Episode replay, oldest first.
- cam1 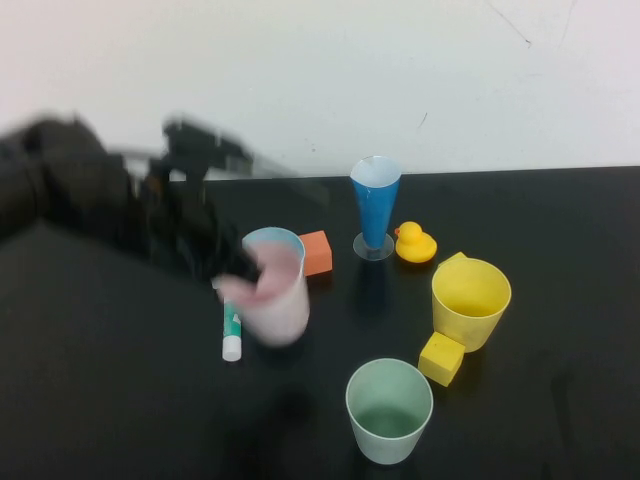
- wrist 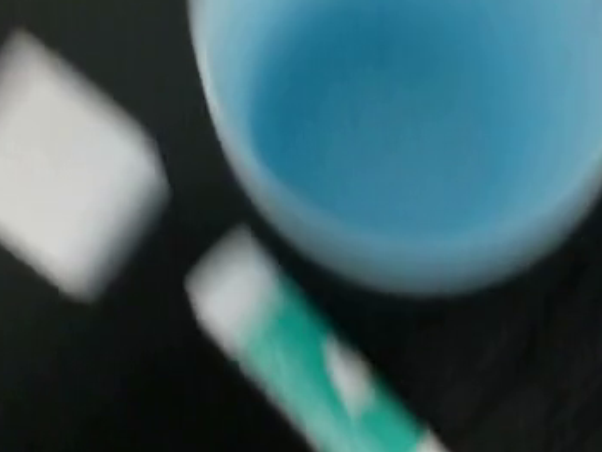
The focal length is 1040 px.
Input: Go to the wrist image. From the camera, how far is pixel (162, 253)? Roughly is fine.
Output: 28 cm.
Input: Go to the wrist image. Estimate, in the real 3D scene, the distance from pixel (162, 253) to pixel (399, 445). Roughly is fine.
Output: 8 cm.
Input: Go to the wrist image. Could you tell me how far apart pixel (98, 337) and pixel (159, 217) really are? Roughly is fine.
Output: 3 cm.
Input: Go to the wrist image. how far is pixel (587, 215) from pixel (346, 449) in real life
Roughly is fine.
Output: 9 cm.
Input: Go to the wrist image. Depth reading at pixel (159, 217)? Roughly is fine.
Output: 28 cm.
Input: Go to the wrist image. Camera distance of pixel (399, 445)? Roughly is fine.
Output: 26 cm.
